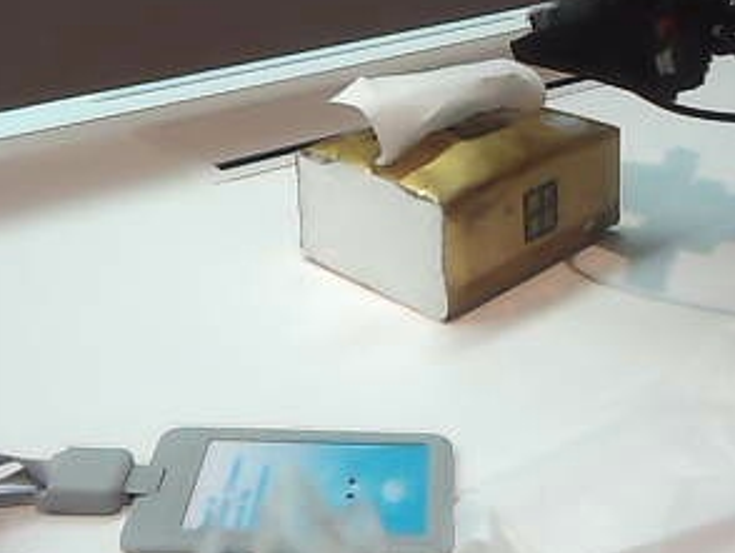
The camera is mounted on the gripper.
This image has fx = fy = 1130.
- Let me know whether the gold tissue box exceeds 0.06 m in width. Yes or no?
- Yes.
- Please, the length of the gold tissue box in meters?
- About 0.167 m.
